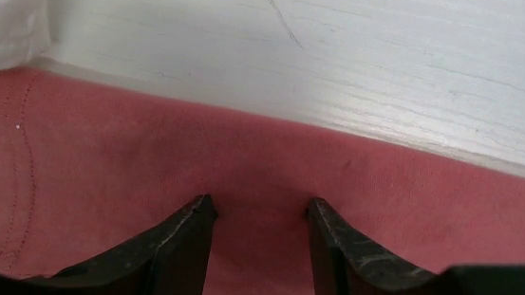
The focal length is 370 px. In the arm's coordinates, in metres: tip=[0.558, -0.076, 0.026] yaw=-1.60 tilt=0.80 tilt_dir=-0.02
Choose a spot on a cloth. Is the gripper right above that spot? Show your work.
Cloth: pixel (84, 164)
Spot straight below the gripper: (258, 204)
Error right in the picture ~ -0.072 m
Error up in the picture ~ 0.016 m
Picture right, in the arm's axes = (cos(yaw), sin(yaw)) = (cos(-1.60), sin(-1.60)) = (-0.029, -1.000)
Picture up, in the arm's axes = (-sin(yaw), cos(yaw)) = (1.000, -0.029)
Move = error right * picture right + error up * picture up = -0.072 * (-0.029, -1.000) + 0.016 * (1.000, -0.029) = (0.018, 0.072) m
Goal = tip + move = (0.558, -0.076) + (0.018, 0.072) = (0.576, -0.004) m
Distance to move = sqrt(0.018**2 + 0.072**2) = 0.074 m
Lined up (within 0.02 m)? 0.074 >= 0.02, so no
